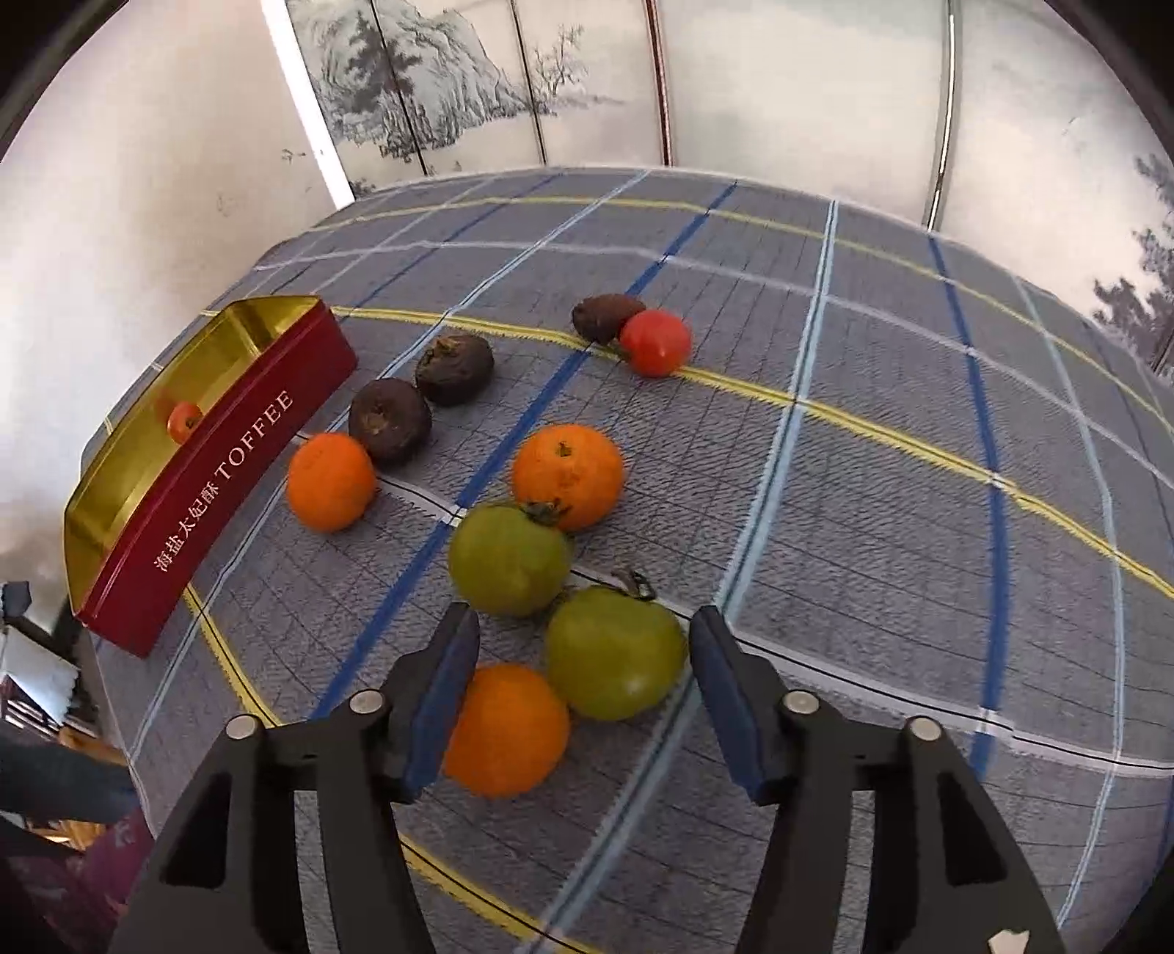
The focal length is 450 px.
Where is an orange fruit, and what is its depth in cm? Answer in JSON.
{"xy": [332, 472], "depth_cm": 15.4}
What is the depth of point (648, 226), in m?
0.303
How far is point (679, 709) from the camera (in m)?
0.119
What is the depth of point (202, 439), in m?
0.164
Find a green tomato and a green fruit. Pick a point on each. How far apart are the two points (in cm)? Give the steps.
Green tomato: at (613, 647), depth ≈ 10.3 cm
Green fruit: at (507, 564), depth ≈ 12.1 cm
Difference in the image plane ≈ 3.3 cm
Depth difference = 12.1 − 10.3 = 1.8 cm
Distance = √(difference in the image plane² + depth difference²) = √(3.3² + 1.8²) = 3.8 cm
